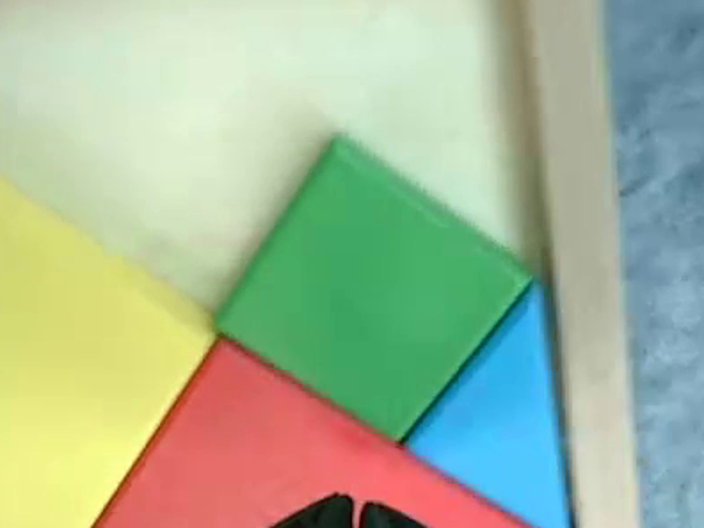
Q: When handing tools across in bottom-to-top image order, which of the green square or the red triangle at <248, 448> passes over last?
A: the green square
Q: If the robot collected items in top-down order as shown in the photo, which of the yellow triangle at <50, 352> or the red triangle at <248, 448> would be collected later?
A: the red triangle
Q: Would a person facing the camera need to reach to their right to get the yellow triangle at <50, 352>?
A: yes
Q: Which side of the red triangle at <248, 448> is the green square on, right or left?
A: right
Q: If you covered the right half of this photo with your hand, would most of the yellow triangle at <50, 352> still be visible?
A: yes
